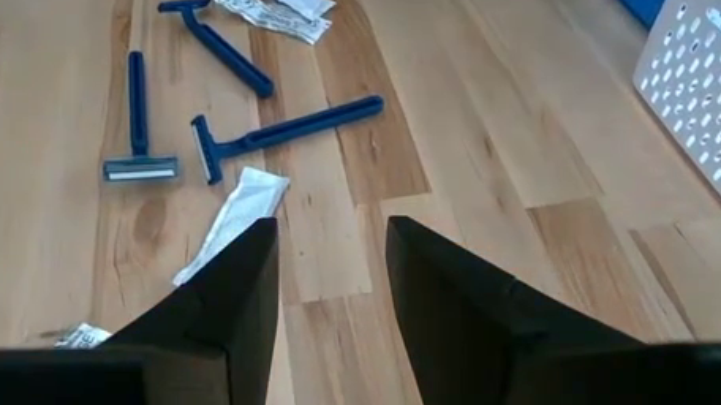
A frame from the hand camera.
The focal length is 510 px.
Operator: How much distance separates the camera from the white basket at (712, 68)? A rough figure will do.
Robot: ~25 cm.
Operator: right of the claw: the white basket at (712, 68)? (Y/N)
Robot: Y.
